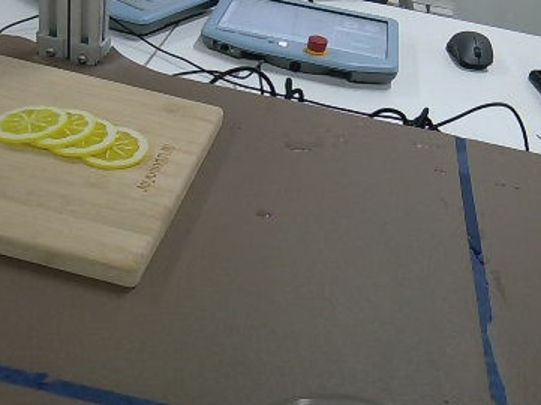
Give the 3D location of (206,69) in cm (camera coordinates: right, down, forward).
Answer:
(-8.9, -18.4, 95.3)

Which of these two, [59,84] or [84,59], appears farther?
[84,59]

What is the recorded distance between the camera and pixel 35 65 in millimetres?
643

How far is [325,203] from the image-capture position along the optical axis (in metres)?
0.573

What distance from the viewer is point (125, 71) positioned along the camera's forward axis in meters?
0.680

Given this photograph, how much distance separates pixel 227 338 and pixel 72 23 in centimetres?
37.8

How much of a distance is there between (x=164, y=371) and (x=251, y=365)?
5.2 cm

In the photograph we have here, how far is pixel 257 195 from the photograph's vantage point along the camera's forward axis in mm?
564

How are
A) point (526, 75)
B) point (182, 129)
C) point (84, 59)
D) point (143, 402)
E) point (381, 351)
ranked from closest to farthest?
point (143, 402) → point (381, 351) → point (182, 129) → point (84, 59) → point (526, 75)

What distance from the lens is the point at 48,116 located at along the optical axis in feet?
1.834

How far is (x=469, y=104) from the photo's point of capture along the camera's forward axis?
1015mm

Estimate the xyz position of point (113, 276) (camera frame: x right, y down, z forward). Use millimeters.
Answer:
(-102, 48, 453)

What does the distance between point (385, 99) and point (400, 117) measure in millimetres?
187

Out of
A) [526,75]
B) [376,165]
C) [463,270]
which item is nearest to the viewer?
[463,270]

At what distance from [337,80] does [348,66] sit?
25 mm

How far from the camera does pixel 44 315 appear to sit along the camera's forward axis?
42.6 cm

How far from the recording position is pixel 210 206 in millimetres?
543

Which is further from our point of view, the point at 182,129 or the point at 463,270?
the point at 182,129

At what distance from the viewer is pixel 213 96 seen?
2.258ft

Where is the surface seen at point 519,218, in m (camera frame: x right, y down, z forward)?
(0.215, 0.013, 0.601)

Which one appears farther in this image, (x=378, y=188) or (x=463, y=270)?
(x=378, y=188)

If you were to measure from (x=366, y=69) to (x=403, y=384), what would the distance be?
0.643 meters

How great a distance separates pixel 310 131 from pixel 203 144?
12.9 cm
